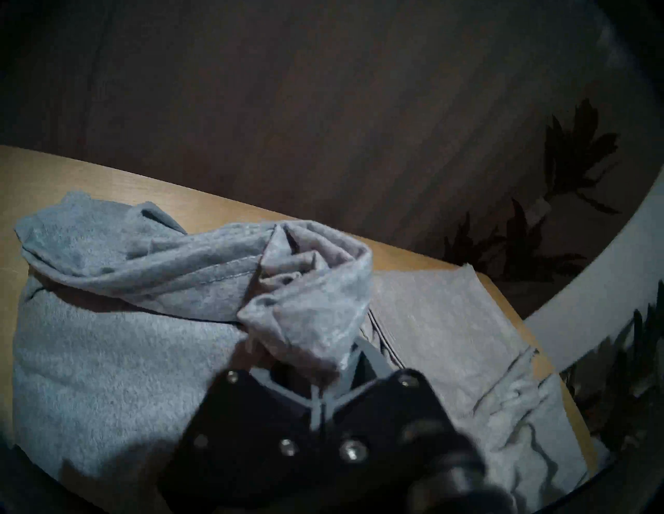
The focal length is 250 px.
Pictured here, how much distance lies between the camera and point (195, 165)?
0.754 meters

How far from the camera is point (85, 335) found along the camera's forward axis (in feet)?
0.349

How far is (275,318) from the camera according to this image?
3.46 inches

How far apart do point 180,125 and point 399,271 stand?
0.717 meters

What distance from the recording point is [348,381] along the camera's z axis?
0.088 m

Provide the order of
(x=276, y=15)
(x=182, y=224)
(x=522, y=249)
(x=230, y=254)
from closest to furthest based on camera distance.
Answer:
1. (x=230, y=254)
2. (x=182, y=224)
3. (x=276, y=15)
4. (x=522, y=249)

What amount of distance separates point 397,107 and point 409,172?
27.7cm

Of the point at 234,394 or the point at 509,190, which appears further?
the point at 509,190

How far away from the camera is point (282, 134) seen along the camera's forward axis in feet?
2.524

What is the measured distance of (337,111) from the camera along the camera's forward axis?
75.8cm

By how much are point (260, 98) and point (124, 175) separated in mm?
575

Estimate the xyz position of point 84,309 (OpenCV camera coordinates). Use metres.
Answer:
(-0.133, 0.030, 0.116)

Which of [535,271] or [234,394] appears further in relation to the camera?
[535,271]

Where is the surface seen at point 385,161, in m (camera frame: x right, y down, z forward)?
(0.219, -0.354, 0.924)

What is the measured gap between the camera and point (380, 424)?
0.059 meters

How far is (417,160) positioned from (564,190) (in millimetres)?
697

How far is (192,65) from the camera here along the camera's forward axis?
562 mm
